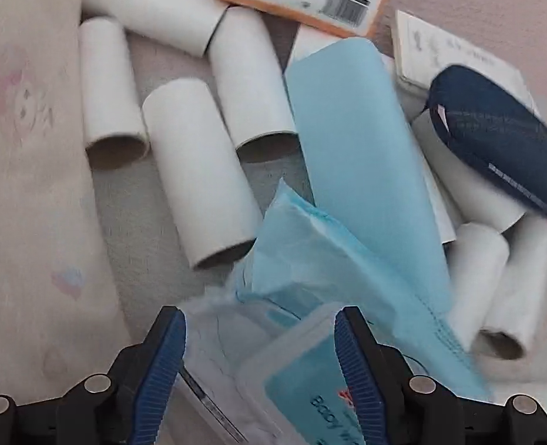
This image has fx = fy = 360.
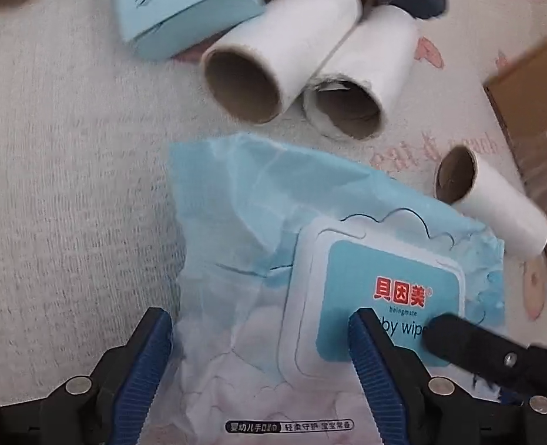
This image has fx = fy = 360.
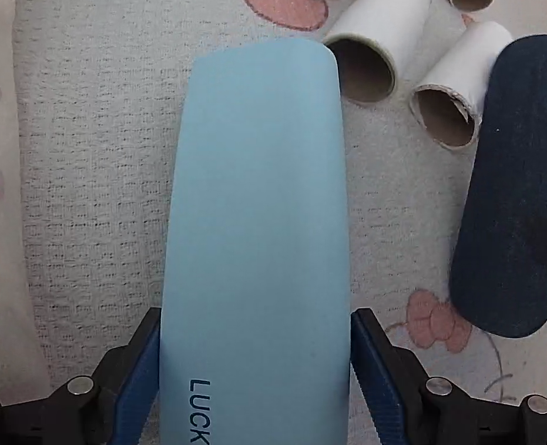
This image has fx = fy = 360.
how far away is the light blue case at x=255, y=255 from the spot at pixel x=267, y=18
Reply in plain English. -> Roughly 5.4 in in a straight line.
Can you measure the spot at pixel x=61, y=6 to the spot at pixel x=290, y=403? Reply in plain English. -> I'd say 7.8 in.
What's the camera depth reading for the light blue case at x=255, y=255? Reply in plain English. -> About 3.8 in.
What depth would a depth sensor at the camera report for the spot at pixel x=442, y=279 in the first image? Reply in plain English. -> Its depth is about 6.8 in.
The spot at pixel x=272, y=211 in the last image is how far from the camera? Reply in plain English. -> I'd say 3.9 in.
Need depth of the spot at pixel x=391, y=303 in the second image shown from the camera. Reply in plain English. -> About 5.2 in from the camera.
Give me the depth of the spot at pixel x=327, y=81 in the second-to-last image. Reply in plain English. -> Approximately 7.1 in.
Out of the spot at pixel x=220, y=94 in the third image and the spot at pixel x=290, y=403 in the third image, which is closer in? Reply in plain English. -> I'd say the spot at pixel x=290, y=403 in the third image.
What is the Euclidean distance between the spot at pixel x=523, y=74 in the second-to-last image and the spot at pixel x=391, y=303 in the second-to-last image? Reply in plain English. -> approx 12.4 in
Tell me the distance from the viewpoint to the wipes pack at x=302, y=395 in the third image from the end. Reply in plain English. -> Approximately 5.5 in.
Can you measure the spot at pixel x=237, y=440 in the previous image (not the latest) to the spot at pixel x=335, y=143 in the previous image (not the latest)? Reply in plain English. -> Estimated: 6.5 in.
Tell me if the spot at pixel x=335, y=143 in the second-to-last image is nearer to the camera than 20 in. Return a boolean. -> true
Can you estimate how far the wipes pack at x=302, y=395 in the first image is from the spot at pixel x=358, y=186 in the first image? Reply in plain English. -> Estimated: 4.3 in.
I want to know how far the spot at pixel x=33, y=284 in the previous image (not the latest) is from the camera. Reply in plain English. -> 4.9 in or so.
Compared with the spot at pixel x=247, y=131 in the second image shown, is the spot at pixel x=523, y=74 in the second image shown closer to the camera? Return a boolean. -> false
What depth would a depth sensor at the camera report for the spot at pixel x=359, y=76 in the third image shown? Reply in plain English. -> I'd estimate 6.7 in.
